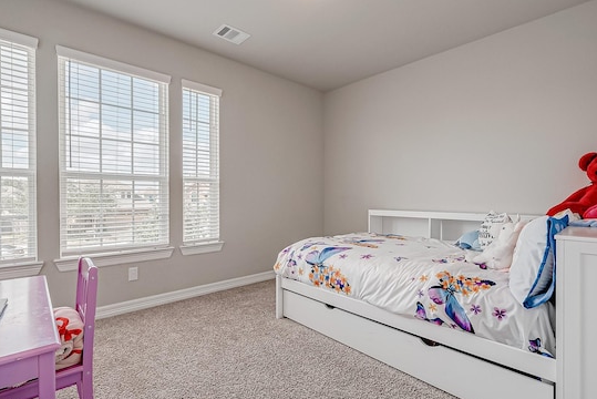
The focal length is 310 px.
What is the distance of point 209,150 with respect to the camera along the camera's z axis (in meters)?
3.45

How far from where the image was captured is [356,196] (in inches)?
171

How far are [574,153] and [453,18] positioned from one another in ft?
5.08

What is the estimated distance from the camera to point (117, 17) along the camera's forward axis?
2721 mm

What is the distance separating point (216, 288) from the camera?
3.49 metres

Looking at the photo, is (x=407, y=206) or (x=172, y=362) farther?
(x=407, y=206)

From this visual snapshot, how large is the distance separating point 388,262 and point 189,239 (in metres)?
2.11

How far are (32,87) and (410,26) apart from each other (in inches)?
129

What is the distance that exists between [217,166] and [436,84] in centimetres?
263

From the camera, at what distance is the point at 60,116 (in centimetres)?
245

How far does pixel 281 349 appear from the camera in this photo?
2223 millimetres

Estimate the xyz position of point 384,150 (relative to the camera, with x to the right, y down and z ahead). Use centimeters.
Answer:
(109, -63, 404)

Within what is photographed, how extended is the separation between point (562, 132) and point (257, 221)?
3.12 metres

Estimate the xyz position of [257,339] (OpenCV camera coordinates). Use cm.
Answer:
(-32, 108, 236)

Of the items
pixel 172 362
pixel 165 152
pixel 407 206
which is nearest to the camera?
pixel 172 362

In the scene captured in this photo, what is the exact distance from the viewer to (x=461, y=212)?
3369 millimetres

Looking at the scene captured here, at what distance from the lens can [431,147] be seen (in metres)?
3.62

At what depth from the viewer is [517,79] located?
3.04 m

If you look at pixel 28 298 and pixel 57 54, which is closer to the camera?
pixel 28 298

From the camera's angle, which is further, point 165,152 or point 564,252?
point 165,152

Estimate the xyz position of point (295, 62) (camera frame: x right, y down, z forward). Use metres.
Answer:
(-0.05, -1.63, 3.71)

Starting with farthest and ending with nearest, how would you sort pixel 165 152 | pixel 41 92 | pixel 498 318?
pixel 165 152, pixel 41 92, pixel 498 318

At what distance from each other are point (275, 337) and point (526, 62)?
331 cm
